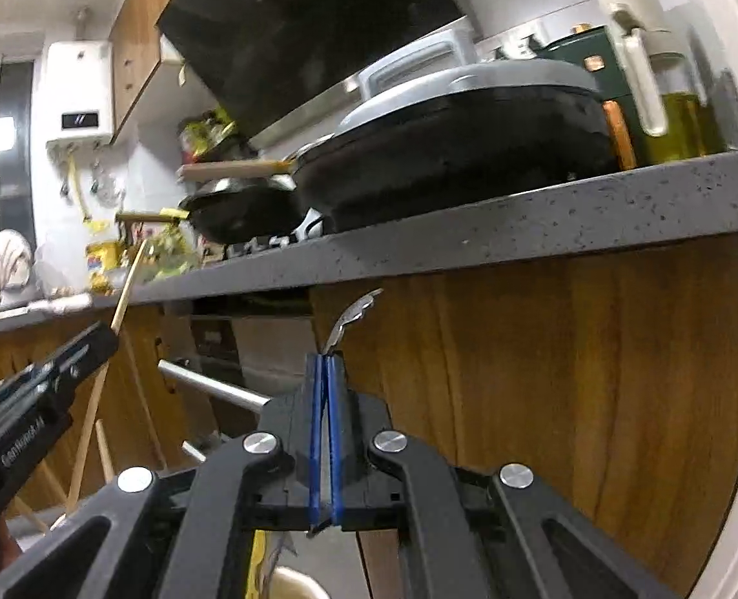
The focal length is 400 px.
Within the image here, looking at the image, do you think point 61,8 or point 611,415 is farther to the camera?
point 61,8

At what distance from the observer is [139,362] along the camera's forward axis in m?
1.181

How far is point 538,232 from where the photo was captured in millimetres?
232

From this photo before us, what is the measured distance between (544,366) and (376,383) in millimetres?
181

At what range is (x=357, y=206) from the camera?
329mm

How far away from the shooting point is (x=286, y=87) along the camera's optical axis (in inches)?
40.76

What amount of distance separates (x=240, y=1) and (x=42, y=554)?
1.206 m

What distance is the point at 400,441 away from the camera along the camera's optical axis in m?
0.084

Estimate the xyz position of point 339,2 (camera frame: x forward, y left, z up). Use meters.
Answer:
(0.759, 0.048, 0.711)

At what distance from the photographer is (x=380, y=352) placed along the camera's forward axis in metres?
0.389

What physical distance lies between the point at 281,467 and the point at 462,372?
0.269 meters

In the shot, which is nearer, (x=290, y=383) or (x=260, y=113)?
(x=290, y=383)

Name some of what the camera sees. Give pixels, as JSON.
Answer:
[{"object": "thin metal utensil", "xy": [354, 316]}]

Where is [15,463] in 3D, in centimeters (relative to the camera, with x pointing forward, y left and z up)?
(7.9, 10.8, -5.6)

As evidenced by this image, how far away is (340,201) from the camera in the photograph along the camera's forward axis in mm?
326

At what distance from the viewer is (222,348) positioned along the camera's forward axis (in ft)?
2.081

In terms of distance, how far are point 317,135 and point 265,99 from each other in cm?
21.0

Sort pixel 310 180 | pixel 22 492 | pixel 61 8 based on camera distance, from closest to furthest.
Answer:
pixel 310 180 → pixel 22 492 → pixel 61 8
